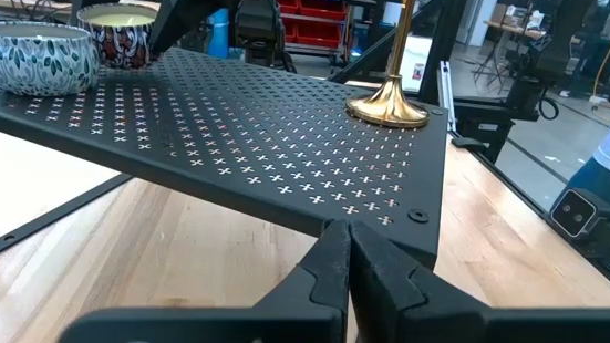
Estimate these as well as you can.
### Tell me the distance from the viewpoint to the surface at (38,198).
34.5 cm

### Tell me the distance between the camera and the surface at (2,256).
27.9 cm

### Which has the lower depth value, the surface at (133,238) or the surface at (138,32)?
The surface at (138,32)

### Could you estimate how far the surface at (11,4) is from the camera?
177.7 cm

